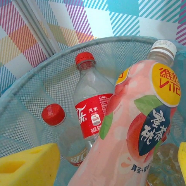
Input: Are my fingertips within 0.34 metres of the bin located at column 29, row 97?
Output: Yes
